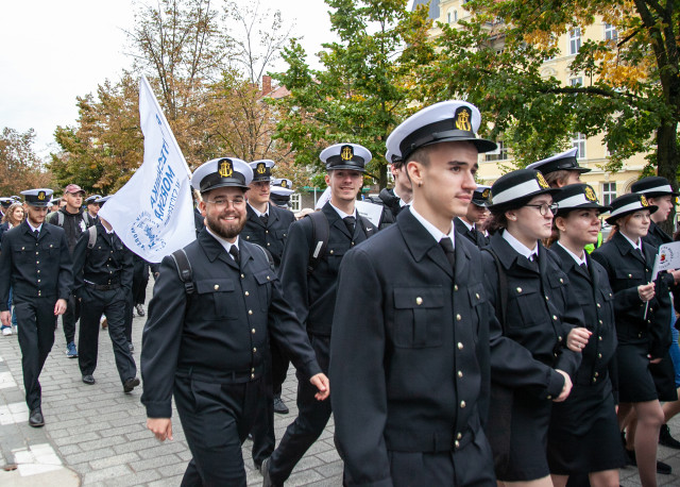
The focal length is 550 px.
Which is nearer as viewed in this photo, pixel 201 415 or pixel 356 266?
pixel 356 266

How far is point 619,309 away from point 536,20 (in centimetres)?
867

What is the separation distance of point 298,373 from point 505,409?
5.37 feet

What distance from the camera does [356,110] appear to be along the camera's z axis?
17.6 m

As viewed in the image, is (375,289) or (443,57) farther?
(443,57)

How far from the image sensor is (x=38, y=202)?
693 centimetres

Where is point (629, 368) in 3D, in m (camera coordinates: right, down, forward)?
(2.11, 0.91, 4.04)

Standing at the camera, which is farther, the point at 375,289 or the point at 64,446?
the point at 64,446

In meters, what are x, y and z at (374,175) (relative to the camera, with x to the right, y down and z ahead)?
(1.21, -2.35, 19.34)

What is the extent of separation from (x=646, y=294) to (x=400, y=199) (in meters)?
2.32

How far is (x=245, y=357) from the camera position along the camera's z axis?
3291 millimetres

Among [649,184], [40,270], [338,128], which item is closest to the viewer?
[649,184]

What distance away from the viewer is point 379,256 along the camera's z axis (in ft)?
6.93

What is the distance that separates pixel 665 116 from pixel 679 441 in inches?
263

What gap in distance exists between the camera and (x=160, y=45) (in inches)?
773

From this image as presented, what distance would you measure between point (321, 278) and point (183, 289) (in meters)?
1.53

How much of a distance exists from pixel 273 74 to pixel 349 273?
19.0 meters

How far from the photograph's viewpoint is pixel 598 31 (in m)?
35.3

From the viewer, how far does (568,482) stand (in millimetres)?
3385

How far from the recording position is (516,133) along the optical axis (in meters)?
11.7

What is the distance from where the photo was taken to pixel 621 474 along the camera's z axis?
450cm

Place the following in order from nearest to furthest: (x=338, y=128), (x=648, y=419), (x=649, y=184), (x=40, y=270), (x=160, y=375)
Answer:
(x=160, y=375) < (x=648, y=419) < (x=649, y=184) < (x=40, y=270) < (x=338, y=128)

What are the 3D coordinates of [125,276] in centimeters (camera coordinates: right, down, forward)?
(-291, 45, 753)
